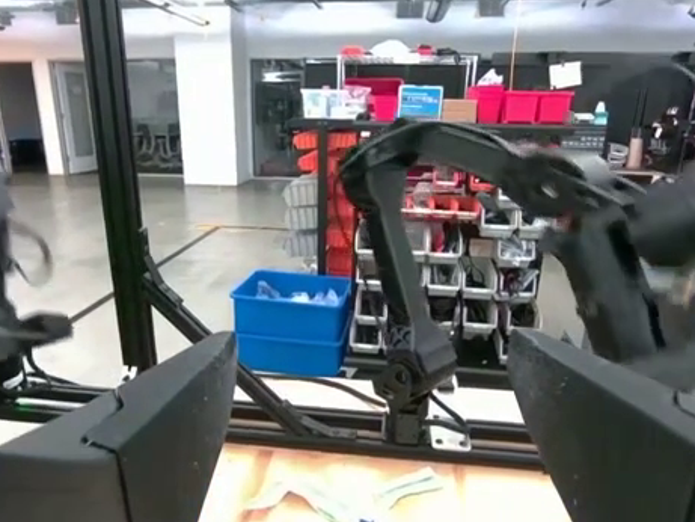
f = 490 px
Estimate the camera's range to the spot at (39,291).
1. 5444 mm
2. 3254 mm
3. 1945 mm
2. 3254 mm
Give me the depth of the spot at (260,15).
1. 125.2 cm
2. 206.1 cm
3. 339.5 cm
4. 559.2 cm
4. 559.2 cm
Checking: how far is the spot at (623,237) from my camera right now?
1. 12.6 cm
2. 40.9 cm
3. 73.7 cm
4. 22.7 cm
2. 40.9 cm
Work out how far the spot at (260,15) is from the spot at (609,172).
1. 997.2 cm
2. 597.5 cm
2. 597.5 cm
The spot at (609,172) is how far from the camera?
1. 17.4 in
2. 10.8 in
1. 17.4 in
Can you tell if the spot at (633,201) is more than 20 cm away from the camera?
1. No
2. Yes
2. Yes
